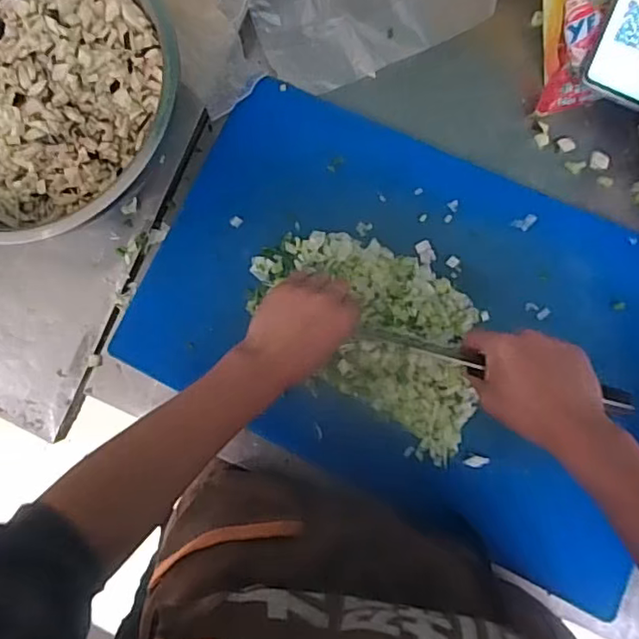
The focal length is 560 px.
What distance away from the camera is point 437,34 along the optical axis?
649 mm

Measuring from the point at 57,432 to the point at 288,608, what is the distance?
16.41 inches

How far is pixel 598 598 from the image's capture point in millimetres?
587

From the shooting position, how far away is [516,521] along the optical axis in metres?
0.597

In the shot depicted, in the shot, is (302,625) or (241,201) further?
(241,201)

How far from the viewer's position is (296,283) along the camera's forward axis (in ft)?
1.516

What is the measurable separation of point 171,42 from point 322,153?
0.200 meters

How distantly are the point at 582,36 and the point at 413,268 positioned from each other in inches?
11.64

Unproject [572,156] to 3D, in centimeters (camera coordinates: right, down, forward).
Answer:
(27.2, -18.2, 65.3)

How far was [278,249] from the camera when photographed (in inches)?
23.65

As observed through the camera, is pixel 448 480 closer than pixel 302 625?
No

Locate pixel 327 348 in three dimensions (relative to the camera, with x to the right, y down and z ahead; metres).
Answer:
(0.003, 0.021, 0.448)

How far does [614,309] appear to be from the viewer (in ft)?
2.044

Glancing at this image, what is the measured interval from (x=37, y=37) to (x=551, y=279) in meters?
0.578

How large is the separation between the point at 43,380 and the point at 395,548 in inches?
15.88

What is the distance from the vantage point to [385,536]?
1.518 ft

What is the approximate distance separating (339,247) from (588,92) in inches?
12.21

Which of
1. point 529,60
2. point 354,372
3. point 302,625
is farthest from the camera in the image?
point 529,60

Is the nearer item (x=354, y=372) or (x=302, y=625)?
(x=302, y=625)

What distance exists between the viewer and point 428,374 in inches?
23.30

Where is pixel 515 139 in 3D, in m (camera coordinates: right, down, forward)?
(0.214, -0.205, 0.652)

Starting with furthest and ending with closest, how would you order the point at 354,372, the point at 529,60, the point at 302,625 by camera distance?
1. the point at 529,60
2. the point at 354,372
3. the point at 302,625

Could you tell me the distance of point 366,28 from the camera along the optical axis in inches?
25.28
